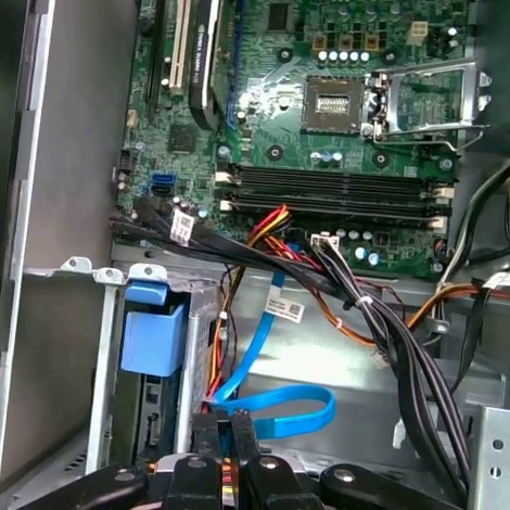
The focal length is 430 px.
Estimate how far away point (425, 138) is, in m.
0.296
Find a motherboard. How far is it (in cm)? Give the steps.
Pixel: (309, 100)
Edge pixels: (131, 89), (461, 137)
Apparent size = √((461 − 131)² + (137 − 89)²) = 333 px
True size ≈ 24.2 cm
Distance = focal length × true size ÷ apparent size = 430 × 24.2 ÷ 333 = 31.2 cm
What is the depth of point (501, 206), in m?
0.292
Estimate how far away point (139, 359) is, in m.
0.188
